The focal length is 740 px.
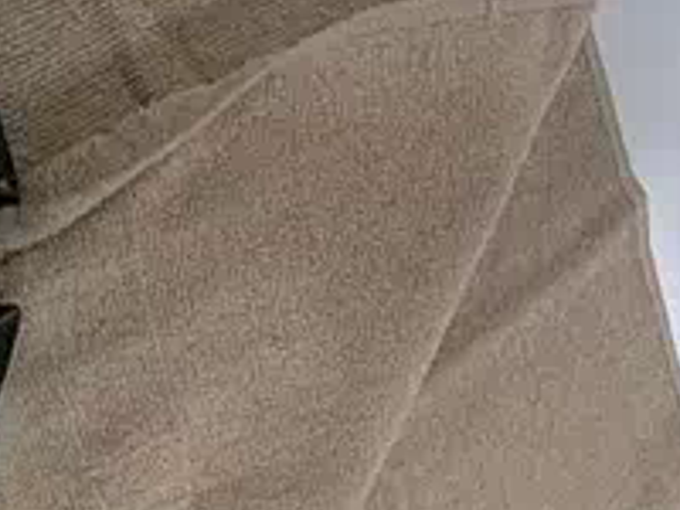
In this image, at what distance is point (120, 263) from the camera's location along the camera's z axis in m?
0.220

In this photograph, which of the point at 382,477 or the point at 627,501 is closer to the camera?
the point at 382,477

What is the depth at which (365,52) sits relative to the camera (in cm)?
25.2

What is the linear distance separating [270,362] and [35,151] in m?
0.104

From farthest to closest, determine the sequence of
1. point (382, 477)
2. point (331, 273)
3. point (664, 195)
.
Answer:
point (664, 195), point (382, 477), point (331, 273)

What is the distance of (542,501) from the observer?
13.82 inches

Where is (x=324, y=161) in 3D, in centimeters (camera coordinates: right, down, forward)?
(-0.6, -3.2, 25.2)

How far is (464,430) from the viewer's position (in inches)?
12.39

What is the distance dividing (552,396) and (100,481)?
0.203 meters

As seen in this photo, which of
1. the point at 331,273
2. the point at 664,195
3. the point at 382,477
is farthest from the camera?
the point at 664,195

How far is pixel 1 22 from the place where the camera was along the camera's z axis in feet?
0.641

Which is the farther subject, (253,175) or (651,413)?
(651,413)

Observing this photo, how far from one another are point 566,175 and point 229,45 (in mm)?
159

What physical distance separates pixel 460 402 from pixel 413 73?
135 millimetres

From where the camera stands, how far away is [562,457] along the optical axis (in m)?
0.351

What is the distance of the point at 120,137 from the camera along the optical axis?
213mm

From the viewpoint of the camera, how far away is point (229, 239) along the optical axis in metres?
0.238

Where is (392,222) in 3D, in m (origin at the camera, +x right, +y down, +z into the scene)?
(0.018, -0.012, 0.270)

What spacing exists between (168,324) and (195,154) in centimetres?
5.5

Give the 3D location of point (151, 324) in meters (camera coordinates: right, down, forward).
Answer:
(-0.060, 0.022, 0.229)

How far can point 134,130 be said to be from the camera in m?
0.215

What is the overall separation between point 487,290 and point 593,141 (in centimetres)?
8.0

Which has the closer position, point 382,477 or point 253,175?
point 253,175
